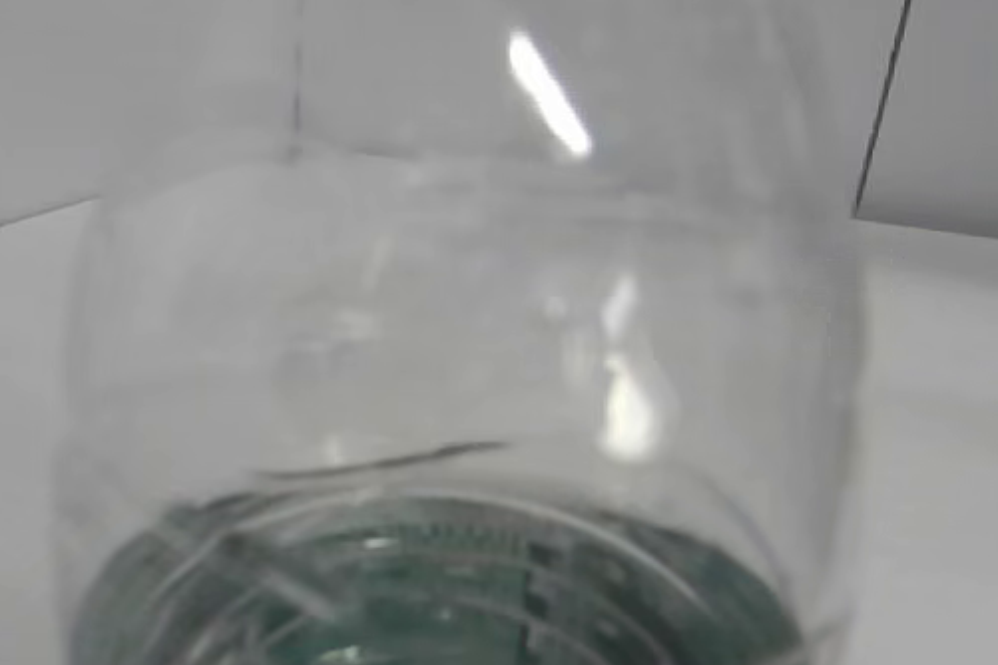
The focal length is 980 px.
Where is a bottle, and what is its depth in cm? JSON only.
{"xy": [453, 466], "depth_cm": 30.8}
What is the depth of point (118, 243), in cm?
46.9
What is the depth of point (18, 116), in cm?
49.7
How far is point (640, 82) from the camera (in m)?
0.612
